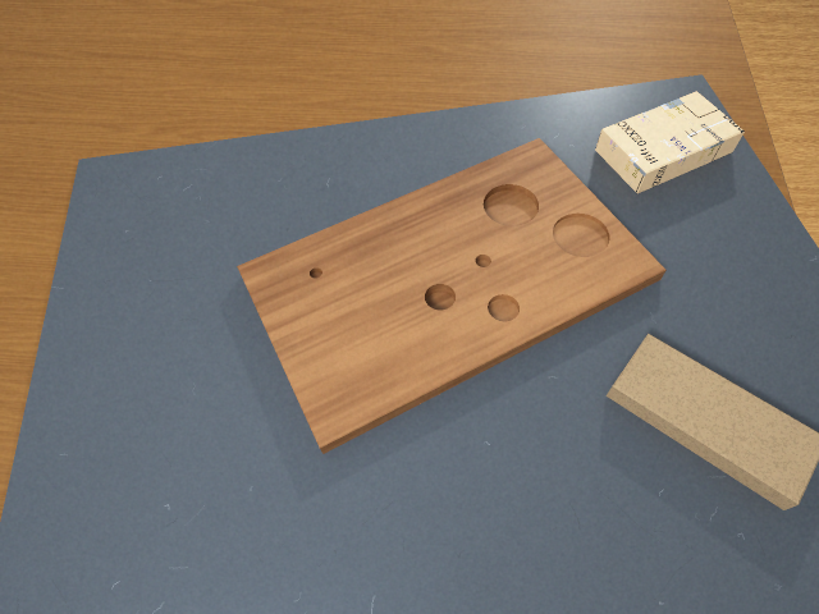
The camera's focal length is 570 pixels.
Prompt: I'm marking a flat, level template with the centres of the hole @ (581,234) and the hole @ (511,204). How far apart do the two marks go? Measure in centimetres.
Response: 4.3

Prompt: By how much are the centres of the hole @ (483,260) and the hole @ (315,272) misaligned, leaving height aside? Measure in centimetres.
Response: 9.2

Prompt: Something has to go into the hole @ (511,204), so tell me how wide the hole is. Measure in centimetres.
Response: 3.2

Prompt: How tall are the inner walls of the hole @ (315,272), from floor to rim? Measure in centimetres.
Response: 0.4

